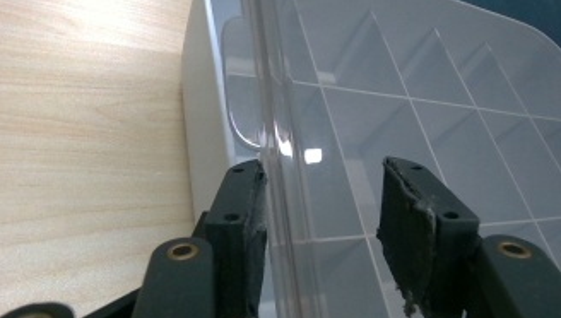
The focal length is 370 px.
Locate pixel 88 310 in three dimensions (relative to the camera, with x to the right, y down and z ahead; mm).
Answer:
(-78, 62, 152)

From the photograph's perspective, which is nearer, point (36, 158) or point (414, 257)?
point (414, 257)

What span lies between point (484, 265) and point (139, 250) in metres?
0.15

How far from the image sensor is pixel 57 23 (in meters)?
0.21

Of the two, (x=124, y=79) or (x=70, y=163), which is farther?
(x=124, y=79)

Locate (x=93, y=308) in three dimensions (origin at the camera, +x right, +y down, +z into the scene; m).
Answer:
(-0.077, 0.061, 0.153)

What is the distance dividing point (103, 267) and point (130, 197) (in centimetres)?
3.5

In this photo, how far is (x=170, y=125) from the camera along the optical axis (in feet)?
0.69

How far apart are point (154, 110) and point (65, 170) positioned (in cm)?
5.7

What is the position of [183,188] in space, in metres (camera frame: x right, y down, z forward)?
(-0.050, 0.016, 0.196)

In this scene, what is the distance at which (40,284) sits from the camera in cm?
15.0

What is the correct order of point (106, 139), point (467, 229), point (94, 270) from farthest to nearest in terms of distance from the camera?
point (106, 139)
point (94, 270)
point (467, 229)

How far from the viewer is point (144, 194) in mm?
186

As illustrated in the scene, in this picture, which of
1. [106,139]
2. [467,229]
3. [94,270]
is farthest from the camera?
[106,139]

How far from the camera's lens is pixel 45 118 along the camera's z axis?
0.18 meters

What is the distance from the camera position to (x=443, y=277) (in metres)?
0.07

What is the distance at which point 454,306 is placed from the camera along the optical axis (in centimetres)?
7.4

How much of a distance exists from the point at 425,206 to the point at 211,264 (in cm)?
4.5

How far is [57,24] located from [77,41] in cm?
1.5

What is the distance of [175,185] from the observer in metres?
0.20

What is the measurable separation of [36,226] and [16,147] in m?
0.04

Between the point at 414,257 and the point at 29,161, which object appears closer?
the point at 414,257

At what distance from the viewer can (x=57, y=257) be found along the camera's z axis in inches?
6.17
